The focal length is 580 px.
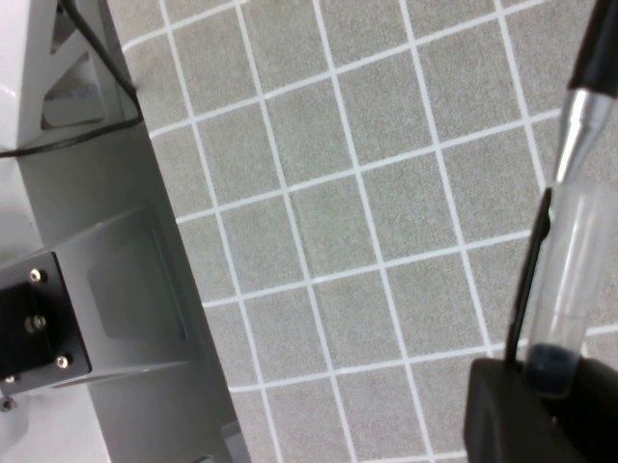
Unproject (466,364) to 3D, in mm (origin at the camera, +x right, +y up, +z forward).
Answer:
(76, -57, 279)

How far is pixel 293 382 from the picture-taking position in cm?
31.3

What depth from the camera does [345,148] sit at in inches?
11.24

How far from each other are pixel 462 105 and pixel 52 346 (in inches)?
10.40

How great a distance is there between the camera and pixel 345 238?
0.959 ft

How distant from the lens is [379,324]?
0.29 metres

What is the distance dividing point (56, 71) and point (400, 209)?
0.31 m

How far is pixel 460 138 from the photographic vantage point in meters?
0.27

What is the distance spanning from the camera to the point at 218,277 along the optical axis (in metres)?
0.32

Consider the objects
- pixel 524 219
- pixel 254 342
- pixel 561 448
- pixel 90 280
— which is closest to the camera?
pixel 561 448

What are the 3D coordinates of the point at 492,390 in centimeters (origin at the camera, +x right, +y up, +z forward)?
(3.1, -2.5, 10.0)

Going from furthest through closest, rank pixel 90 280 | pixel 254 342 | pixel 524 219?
pixel 90 280, pixel 254 342, pixel 524 219

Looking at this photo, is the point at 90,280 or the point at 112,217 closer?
the point at 90,280

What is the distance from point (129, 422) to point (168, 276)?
13.1 centimetres

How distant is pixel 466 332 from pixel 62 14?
0.36m

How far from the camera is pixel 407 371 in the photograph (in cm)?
29.0

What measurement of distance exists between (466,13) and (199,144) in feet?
0.48

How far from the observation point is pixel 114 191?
1.716 ft

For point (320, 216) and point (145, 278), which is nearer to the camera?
point (320, 216)

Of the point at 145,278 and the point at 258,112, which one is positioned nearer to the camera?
the point at 258,112

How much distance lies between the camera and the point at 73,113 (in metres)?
0.49

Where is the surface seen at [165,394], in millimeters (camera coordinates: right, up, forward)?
(-128, -137, 533)

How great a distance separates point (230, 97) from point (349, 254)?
0.332ft
